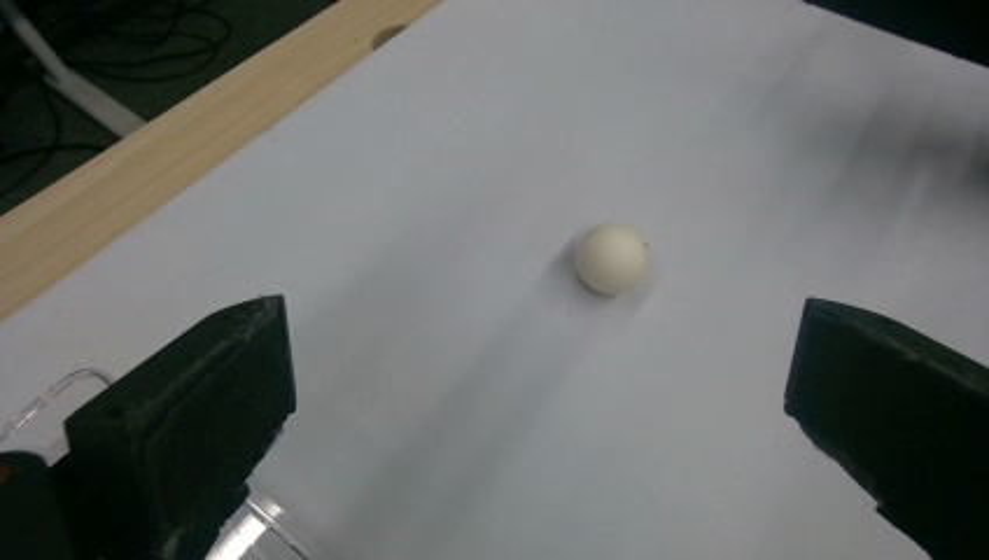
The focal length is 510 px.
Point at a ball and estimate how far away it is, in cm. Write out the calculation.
Position in the image: (612, 260)
Edges: (577, 260), (647, 260)
Size in pixels = 647 - 577 = 70 px
True size ≈ 3.8 cm
Depth = focal length * true size / size in pixels = 510 * 3.8 / 70 = 27.7 cm
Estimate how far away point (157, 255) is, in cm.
30.8
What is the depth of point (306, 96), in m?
0.40
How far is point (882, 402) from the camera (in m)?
0.07
